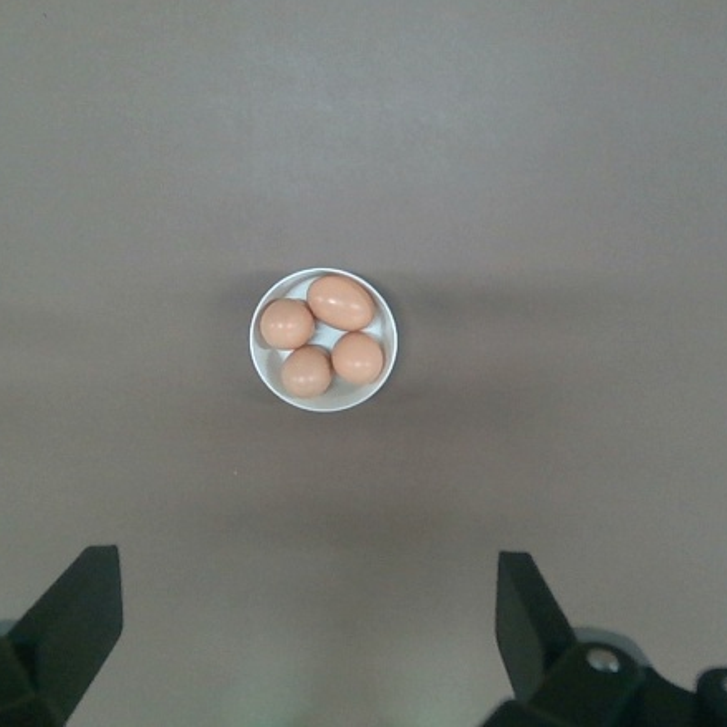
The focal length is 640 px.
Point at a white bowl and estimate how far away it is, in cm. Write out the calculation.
Position in the image: (343, 394)
Opposite edges: (250, 340), (396, 340)
Size in pixels = 396 - 250 = 146 px
Actual size ≈ 11.9 cm
Distance from the camera = focal length × actual size / size in pixels = 640 × 11.9 / 146 = 52.2 cm
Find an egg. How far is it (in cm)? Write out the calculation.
Position in the image: (340, 300)
Opposite edges: (308, 303), (373, 303)
Size in pixels = 373 - 308 = 65 px
Actual size ≈ 5.2 cm
Distance from the camera = focal length × actual size / size in pixels = 640 × 5.2 / 65 = 51.2 cm
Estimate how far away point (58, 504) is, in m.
0.609
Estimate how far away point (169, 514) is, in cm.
60.8
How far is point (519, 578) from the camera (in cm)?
13.1
